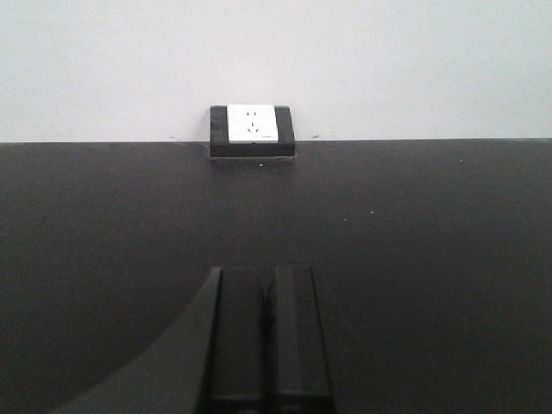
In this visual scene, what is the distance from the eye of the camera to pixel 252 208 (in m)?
0.561

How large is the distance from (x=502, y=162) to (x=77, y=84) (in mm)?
753

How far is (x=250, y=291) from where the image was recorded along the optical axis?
0.106m

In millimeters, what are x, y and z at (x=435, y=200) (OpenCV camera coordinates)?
(237, 17, 602)

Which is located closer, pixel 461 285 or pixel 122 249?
pixel 461 285

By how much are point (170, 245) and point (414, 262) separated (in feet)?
0.866

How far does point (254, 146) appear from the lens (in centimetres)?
73.1

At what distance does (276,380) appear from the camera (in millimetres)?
80

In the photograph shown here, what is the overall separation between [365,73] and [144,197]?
18.39 inches

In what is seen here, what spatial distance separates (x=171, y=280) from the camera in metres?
0.414

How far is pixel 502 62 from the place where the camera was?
0.819 meters

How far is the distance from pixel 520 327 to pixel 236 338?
0.369 m

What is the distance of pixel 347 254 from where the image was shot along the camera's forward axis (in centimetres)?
46.6

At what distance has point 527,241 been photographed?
0.505 metres

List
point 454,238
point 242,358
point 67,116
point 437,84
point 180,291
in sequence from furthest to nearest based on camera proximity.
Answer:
point 437,84, point 67,116, point 454,238, point 180,291, point 242,358

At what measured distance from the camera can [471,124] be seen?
868 mm

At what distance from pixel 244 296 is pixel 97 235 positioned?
42.5 centimetres

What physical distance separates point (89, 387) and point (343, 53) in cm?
66.1

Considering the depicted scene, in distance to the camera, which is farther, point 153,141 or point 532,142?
point 532,142

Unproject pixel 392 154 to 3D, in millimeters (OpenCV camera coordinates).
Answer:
(227, -61, 776)

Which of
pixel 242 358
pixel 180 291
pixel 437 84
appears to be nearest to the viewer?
pixel 242 358

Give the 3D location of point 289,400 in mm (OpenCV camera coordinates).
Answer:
(4, 38, 76)

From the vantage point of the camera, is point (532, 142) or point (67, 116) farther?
point (532, 142)
